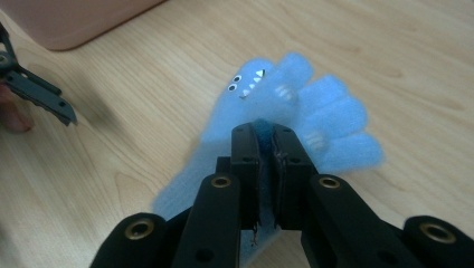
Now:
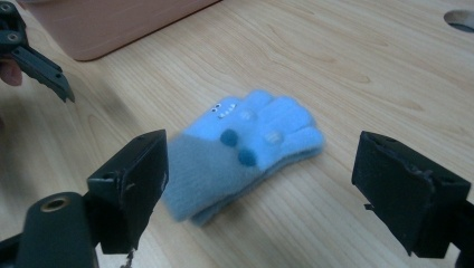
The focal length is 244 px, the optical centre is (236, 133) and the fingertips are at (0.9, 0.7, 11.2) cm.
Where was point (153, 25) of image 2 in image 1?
[143, 3]
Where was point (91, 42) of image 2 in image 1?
[67, 28]
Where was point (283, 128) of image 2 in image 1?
[329, 130]
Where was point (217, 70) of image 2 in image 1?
[226, 62]
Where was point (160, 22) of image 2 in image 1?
[151, 1]
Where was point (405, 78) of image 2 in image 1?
[440, 71]
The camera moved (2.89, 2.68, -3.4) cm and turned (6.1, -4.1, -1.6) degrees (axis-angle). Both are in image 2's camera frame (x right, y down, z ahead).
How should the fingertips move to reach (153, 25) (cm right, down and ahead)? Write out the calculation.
In image 1: (143, 3)
Lens distortion: small
Corrected for the turn = (143, 3) rotated by (-6.1, 4.1, 1.6) degrees = (169, 35)
Parallax in x = 169 - 153 = 16 px
Pixels from centre = 169 - 236 = -67 px
Depth = (focal length * move right - pixels from centre * move ahead) / parallax = (244 * 2.89 - (-67) * (-3.4)) / 16 = (705.16 - 227.8) / 16 = 477.36 / 16 = 29.8 cm
Right of the camera: about -10.2 cm
Down from the camera: about -13.4 cm
From the fingertips = (right, down, depth) - fingertips = (-10.2, -13.4, 29.8) - (0.9, 0.7, 11.2) = (-11.1, -14.1, 18.6) cm
Between the fingers? no
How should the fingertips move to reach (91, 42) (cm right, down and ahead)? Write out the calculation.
In image 1: (67, 28)
Lens distortion: small
Corrected for the turn = (67, 28) rotated by (-6.1, 4.1, 1.6) degrees = (100, 57)
Parallax in y = 57 - 42 = 15 px
Pixels from centre = 57 - 133 = -76 px
Depth = (focal length * move down - pixels from centre * move ahead) / parallax = (244 * 2.68 - (-76) * (-3.4)) / 15 = (653.92 - 258.4) / 15 = 395.52 / 15 = 26.4 cm
Right of the camera: about -15.9 cm
Down from the camera: about -9.9 cm
From the fingertips = (right, down, depth) - fingertips = (-15.9, -9.9, 26.4) - (0.9, 0.7, 11.2) = (-16.8, -10.6, 15.2) cm
Between the fingers? no
